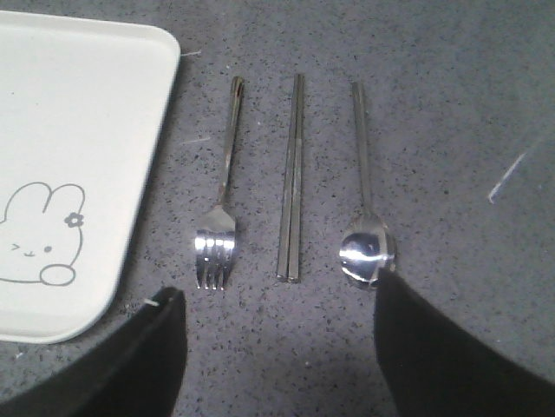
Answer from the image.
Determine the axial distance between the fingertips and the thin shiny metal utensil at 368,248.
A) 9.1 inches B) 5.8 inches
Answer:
B) 5.8 inches
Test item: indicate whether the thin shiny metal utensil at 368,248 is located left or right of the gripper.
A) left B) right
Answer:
B) right
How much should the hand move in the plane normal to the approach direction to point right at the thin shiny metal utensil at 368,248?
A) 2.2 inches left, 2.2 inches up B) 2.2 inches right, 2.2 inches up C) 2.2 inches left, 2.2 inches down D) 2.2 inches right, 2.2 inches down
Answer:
D) 2.2 inches right, 2.2 inches down
